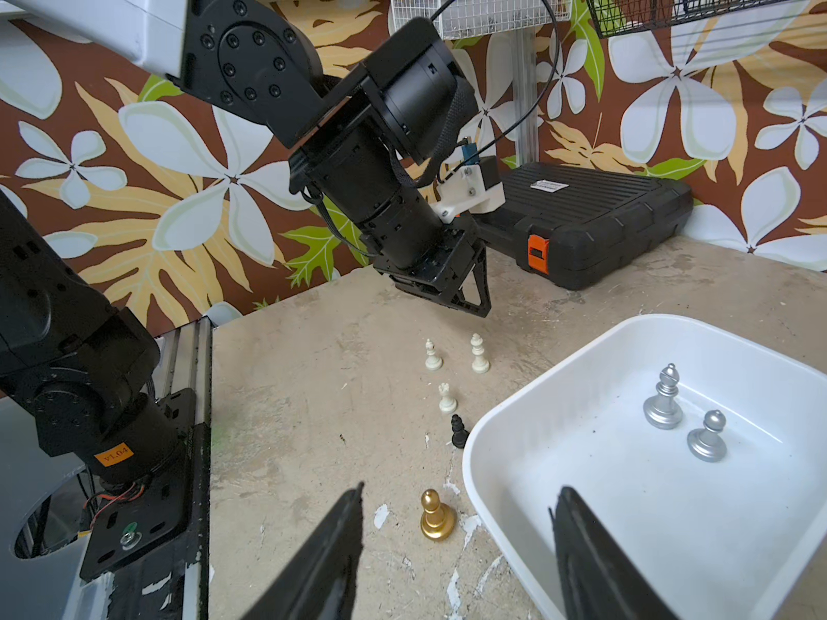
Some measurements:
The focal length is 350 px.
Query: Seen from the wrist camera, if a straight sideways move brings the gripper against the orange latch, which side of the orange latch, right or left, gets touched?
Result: Left
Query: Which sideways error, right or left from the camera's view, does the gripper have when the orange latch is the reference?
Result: Left
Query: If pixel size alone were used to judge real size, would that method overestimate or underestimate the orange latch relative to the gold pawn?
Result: Underestimate
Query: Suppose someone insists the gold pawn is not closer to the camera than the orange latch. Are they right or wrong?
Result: Wrong
